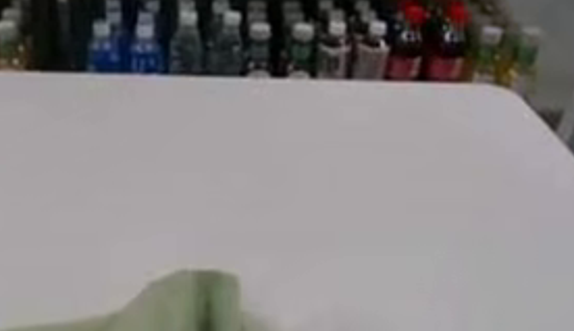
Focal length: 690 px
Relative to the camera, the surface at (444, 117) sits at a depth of 56.3 cm.
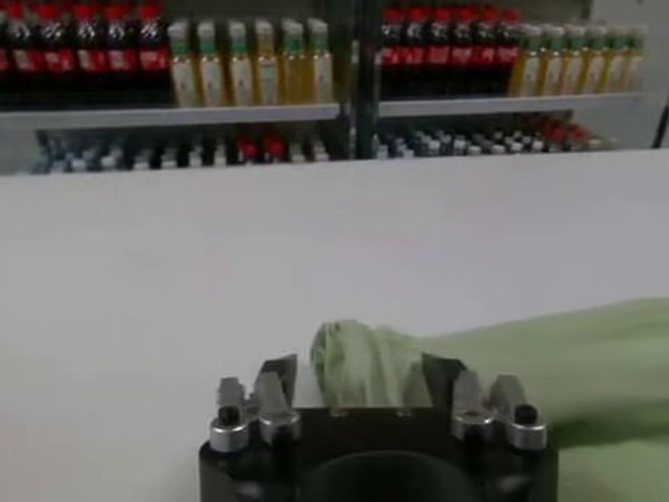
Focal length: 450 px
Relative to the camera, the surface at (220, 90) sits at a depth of 118.9 cm.
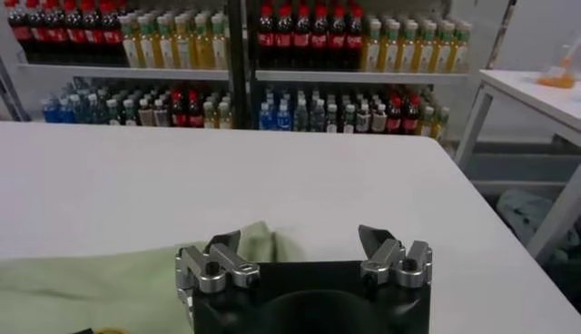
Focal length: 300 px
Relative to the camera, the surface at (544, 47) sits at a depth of 172.4 cm.
